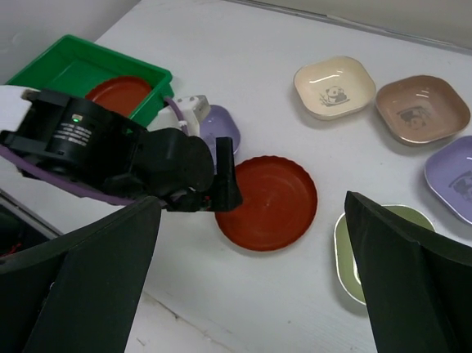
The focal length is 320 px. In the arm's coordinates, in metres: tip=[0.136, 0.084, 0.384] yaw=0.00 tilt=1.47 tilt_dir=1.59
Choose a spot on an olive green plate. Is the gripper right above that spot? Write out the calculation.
Olive green plate: at (346, 265)
Going straight down, the gripper lands at: (297, 319)
Error right in the picture ≈ 0.076 m
Error up in the picture ≈ 0.070 m
Picture right, in the arm's axes = (cos(yaw), sin(yaw)) = (cos(0.00), sin(0.00)) = (1.000, 0.000)
Picture up, in the arm's axes = (-sin(yaw), cos(yaw)) = (0.000, 1.000)
Move = error right · picture right + error up · picture up = 0.076 · (1.000, 0.000) + 0.070 · (0.000, 1.000) = (0.076, 0.070) m
New position = tip + move = (0.136, 0.084) + (0.076, 0.070) = (0.212, 0.154) m
Distance to move = √(0.076² + 0.070²) = 0.103 m
Lined up (within 0.02 m)? 0.103 ≥ 0.02, so no
